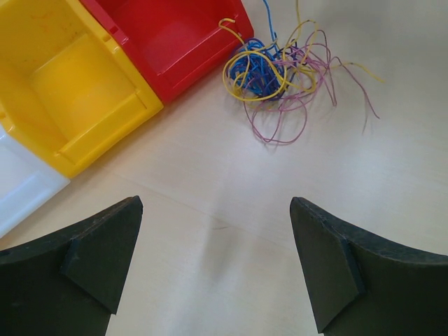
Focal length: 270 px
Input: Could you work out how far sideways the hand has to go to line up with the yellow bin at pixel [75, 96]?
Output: 17.3cm left.
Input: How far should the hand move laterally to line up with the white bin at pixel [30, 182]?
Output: 18.0cm left.
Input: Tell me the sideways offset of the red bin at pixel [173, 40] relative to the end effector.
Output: 5.7cm left.
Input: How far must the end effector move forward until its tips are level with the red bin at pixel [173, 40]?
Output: Approximately 24.7cm.
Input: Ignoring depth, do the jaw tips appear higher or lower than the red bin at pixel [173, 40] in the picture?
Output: Lower.
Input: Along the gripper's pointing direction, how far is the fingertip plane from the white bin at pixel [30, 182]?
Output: Approximately 7.4cm.
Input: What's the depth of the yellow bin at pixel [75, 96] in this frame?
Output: Approximately 32.4cm.
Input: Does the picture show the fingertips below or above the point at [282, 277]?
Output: Above.
